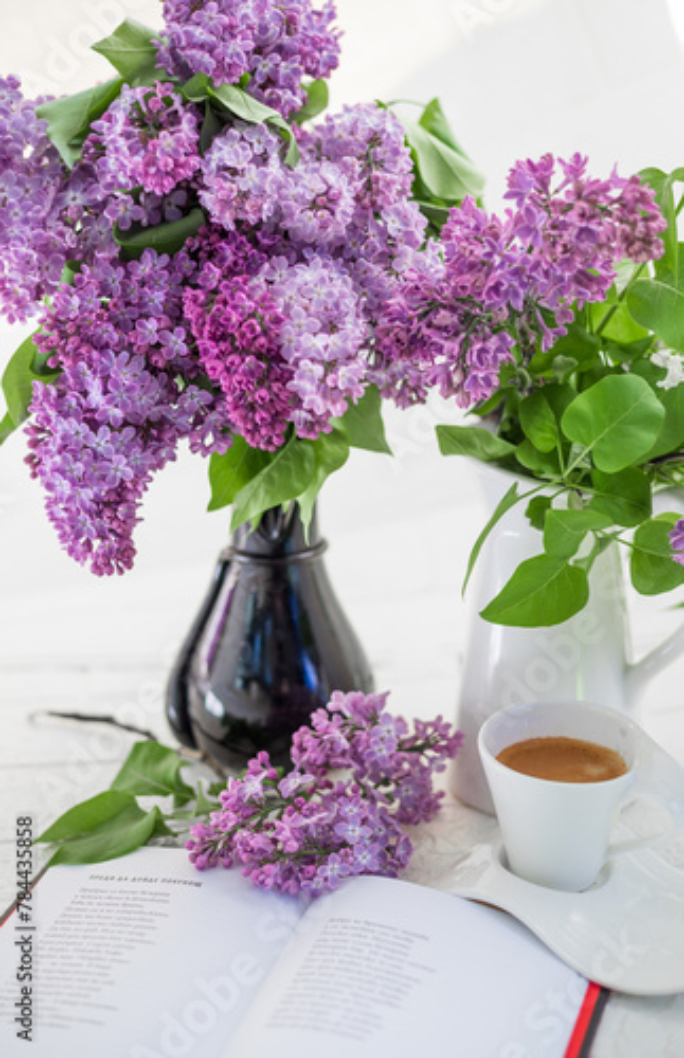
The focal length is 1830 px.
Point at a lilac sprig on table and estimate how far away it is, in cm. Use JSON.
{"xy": [329, 805], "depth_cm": 91.7}
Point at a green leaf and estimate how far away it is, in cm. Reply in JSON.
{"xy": [113, 836], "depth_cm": 95.8}
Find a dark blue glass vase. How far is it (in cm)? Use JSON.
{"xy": [263, 646], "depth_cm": 103.2}
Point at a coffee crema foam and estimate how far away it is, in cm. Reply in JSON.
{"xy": [564, 760], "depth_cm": 91.7}
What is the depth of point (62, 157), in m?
0.84
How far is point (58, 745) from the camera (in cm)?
111.4
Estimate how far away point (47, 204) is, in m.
0.84
